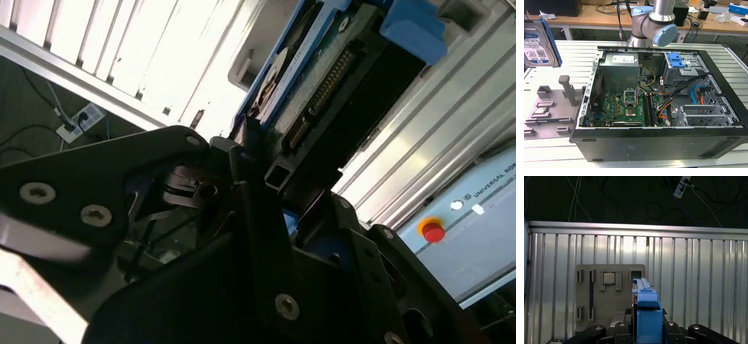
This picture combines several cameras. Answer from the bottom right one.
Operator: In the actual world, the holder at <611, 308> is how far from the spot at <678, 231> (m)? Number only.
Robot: 0.31
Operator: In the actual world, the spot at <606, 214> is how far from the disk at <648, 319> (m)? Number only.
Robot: 1.27
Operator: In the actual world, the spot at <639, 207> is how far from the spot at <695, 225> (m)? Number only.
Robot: 0.55
